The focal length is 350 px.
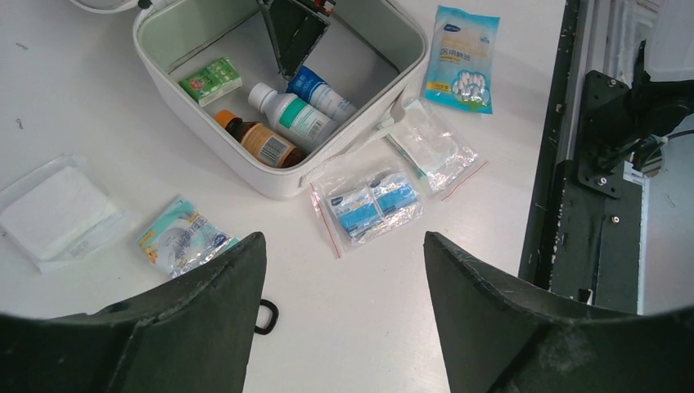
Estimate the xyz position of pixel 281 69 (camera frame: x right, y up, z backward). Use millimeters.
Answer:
(-76, 143, -387)

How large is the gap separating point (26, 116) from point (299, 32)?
30.4 centimetres

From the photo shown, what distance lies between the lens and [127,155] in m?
0.379

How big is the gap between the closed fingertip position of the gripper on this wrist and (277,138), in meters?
0.240

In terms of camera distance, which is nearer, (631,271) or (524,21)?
(631,271)

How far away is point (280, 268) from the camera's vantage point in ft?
1.226

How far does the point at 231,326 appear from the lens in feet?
0.340

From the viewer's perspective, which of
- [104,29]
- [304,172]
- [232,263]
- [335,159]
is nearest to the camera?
[232,263]

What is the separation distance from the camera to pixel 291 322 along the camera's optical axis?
0.361 m

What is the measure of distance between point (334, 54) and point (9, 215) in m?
0.387

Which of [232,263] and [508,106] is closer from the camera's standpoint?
[232,263]

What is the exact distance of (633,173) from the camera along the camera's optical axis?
494 millimetres

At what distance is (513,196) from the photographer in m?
0.452

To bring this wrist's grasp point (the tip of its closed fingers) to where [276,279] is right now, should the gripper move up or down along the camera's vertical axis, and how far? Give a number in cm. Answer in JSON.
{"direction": "down", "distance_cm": 6.7}

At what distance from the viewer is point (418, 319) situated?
15.15 inches

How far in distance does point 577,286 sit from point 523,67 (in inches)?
12.46

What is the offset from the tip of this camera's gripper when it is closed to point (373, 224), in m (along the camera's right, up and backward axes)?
(0.029, -0.011, -0.247)

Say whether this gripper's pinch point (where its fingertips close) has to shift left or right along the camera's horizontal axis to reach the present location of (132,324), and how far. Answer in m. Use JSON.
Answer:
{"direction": "left", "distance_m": 0.034}

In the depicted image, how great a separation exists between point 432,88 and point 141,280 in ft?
1.337

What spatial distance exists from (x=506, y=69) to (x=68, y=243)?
579 millimetres

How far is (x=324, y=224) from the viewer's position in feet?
1.293

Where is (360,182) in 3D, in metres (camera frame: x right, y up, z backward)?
(0.012, 0.020, -0.412)

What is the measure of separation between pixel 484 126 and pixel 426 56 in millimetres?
142

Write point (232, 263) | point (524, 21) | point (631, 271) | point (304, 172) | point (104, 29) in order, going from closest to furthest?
1. point (232, 263)
2. point (304, 172)
3. point (104, 29)
4. point (631, 271)
5. point (524, 21)

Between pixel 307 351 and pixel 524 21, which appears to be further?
pixel 524 21

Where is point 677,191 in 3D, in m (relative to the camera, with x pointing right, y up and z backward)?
(0.470, 0.011, -0.501)

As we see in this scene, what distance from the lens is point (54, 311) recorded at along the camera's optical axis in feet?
1.068
